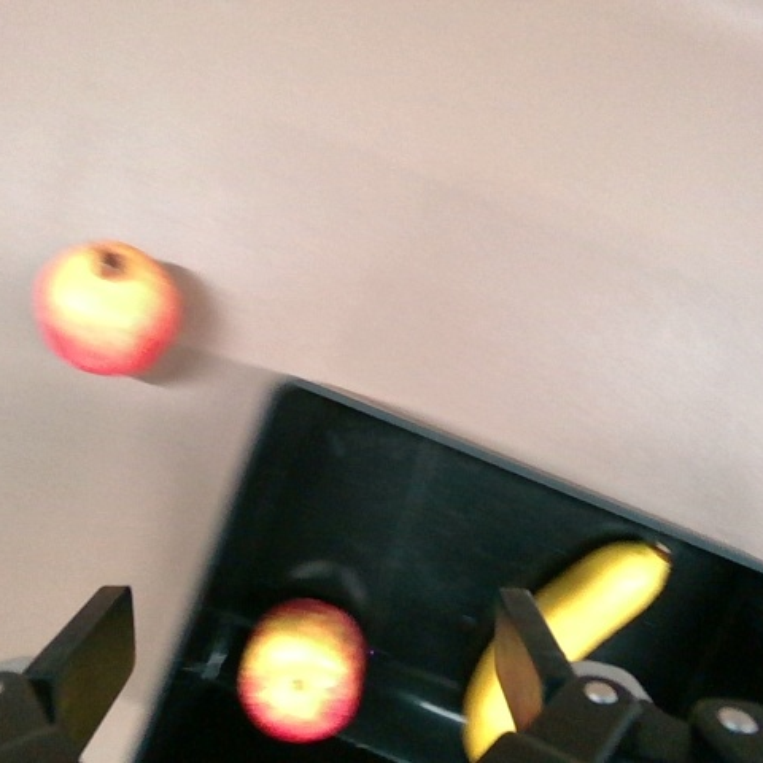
- quick check: the banana at 587,596 left or right of the tool tip
- right
- Report the distance the red-yellow apple at 299,668 lies ahead of the fingertips along the gripper's heading. Give it in centimetres.
- 17.5 centimeters
- gripper pushed 41 centimeters where it points... still short of the banana at 587,596? Reply YES or NO.
- NO
- If you want to line up with the red-yellow apple at 299,668, is it a left or a right move?
- left
